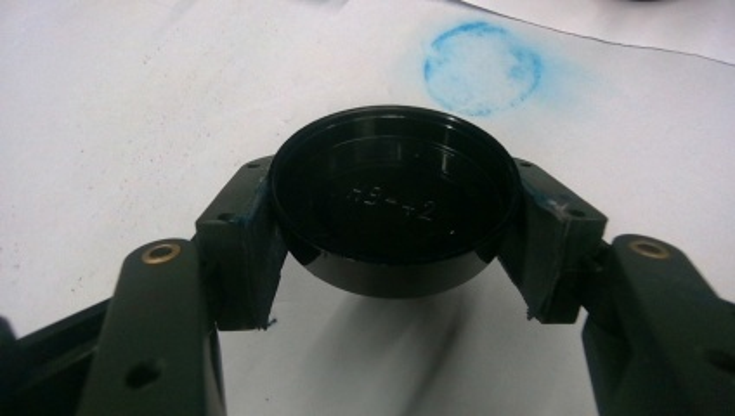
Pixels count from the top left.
Could you tell me how far apart the round black plastic cap seen at (394, 203) and the spot at (344, 148) really are in inches? Return JSON.
Answer: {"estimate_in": 0.9}
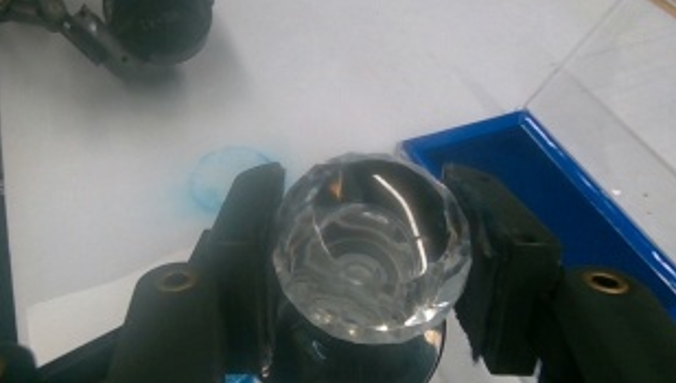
Could you tell me how far apart the spot at (578, 254) and the stamp seen at (368, 246) really are in inches? Return JSON.
Answer: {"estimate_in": 7.0}
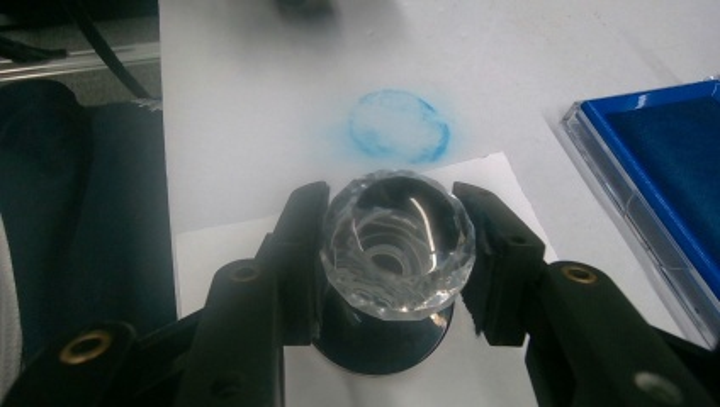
Could you tell me how far apart the spot at (111, 153) and the small white paper slip seen at (247, 246) really are in inches? Return JSON.
Answer: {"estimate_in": 4.3}
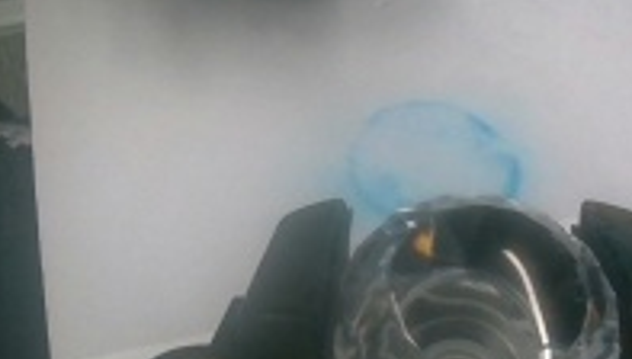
Could you tell me how far apart the spot at (563, 350) and the spot at (216, 357) really are in inches? Return JSON.
Answer: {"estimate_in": 1.6}
